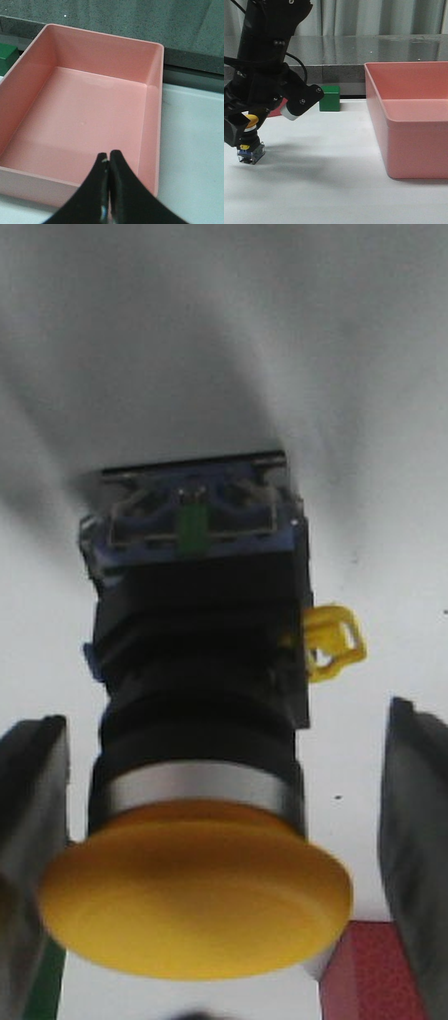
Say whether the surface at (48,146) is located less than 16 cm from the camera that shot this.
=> no
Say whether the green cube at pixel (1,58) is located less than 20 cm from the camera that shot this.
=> no
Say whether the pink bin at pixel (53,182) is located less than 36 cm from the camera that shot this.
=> yes
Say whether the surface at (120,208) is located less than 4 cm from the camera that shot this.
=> no
